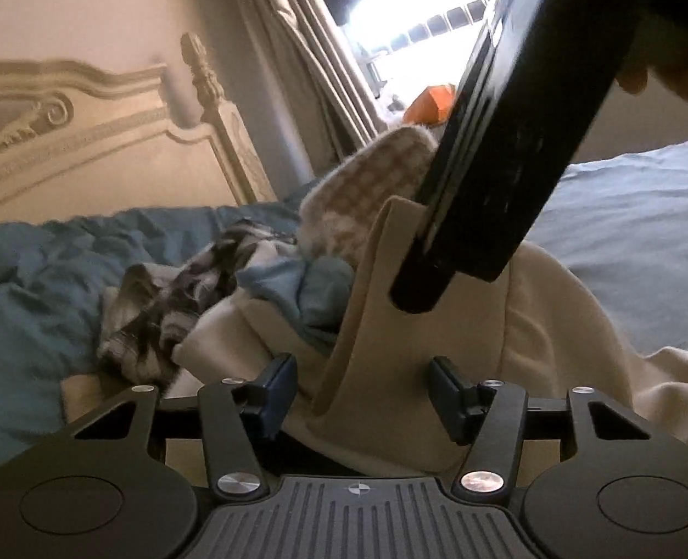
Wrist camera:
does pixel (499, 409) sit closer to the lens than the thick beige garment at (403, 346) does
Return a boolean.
true

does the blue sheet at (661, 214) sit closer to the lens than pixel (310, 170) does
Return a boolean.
true

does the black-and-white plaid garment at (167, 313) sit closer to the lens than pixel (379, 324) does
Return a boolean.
false

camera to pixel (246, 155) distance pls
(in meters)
It's roughly 1.403 meters from the lens.

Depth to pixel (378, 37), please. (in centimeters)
217.8 centimeters.

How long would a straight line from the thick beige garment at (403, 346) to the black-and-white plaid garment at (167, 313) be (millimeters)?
Close to 239 millimeters.

